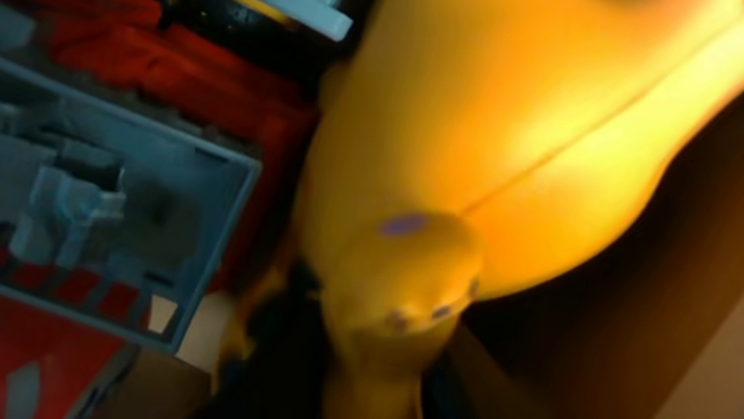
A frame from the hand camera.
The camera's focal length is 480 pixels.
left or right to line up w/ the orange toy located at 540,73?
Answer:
Going by the photo, right.
